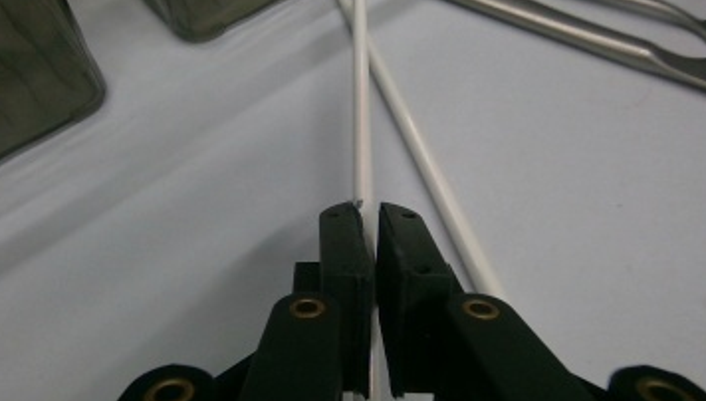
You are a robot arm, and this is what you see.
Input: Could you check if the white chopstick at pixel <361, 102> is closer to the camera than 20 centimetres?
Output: Yep.
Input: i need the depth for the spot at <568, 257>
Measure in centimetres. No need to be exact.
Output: 14 centimetres.
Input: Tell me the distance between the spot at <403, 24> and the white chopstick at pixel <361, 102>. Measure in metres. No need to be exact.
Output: 0.04 metres.
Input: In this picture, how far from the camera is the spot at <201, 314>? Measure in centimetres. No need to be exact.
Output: 11 centimetres.
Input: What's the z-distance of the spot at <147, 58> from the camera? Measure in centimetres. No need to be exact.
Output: 14 centimetres.
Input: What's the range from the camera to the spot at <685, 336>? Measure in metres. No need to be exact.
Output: 0.13 metres.
